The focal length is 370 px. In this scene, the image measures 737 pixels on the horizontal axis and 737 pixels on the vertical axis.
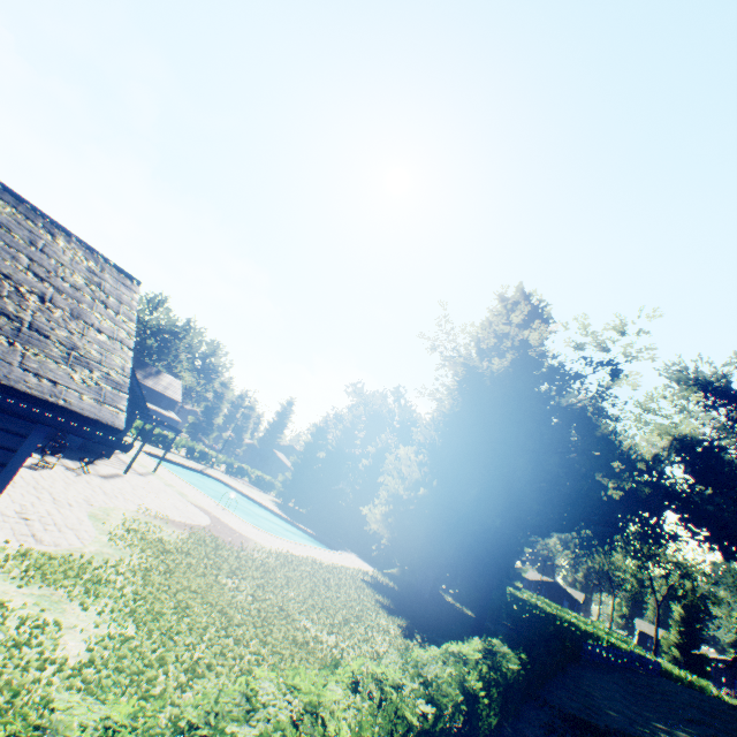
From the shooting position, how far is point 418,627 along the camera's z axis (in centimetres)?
1666

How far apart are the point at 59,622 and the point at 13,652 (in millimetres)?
1033

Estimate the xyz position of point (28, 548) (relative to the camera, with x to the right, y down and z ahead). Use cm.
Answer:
(-758, 402, 821)

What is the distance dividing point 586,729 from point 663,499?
3133cm

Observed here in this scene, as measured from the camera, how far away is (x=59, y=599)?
700 centimetres

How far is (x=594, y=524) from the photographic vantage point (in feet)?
148

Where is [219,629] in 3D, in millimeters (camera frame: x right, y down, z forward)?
(-3427, 5994, 8469)

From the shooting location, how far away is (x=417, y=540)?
21234 mm

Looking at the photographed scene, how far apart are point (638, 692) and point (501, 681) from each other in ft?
89.3

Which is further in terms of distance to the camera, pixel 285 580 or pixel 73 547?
pixel 285 580

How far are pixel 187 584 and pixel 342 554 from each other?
19328mm

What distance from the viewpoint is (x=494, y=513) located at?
25344 mm

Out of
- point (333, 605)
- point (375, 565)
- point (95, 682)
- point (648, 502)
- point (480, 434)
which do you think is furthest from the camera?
point (648, 502)

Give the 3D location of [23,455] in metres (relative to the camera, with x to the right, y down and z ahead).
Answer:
(-3.77, 0.95, 4.02)

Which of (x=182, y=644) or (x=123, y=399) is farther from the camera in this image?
(x=182, y=644)

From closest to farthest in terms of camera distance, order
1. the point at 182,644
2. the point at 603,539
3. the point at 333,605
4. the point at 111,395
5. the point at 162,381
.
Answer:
1. the point at 111,395
2. the point at 182,644
3. the point at 333,605
4. the point at 603,539
5. the point at 162,381

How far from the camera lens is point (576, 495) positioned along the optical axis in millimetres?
41812

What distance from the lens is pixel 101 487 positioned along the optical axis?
15.7m

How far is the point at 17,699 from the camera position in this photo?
4.61 m

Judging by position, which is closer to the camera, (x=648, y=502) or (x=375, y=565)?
(x=375, y=565)

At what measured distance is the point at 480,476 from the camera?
25031 mm

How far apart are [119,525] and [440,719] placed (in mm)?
11090

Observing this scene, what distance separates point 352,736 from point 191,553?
1077cm
